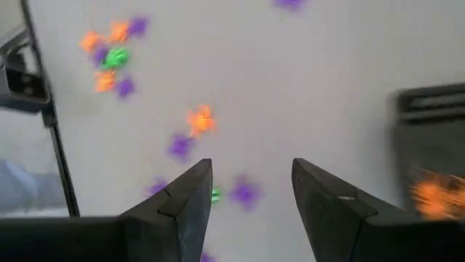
Question: Which way would a fan aimed from the small green trinket at (x=115, y=60) at the orange plastic spider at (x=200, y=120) push the air, right or left as seen by the camera?
Answer: right

Question: If a detector's box slid from the purple spider trinket at (x=244, y=193) onto the small green trinket at (x=115, y=60) by mistake, did it slide right or left?
Answer: left

Question: If fog creeps into the image from the top edge, which of the orange plastic spider or the small green trinket at (x=115, y=60) is swallowed first?
Answer: the small green trinket

